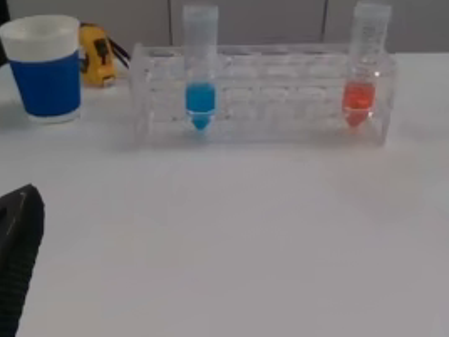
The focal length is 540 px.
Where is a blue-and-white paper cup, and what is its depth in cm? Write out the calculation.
Pixel: (37, 36)
Opposite edges: (39, 15), (39, 119)
Apparent size = 119 - 15 = 104 px
True size ≈ 10.6 cm
Depth = focal length · true size / apparent size = 540 · 10.6 / 104 = 55.0 cm
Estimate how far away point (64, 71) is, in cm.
53.0
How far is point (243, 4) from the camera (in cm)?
136.7
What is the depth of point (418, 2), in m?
1.193
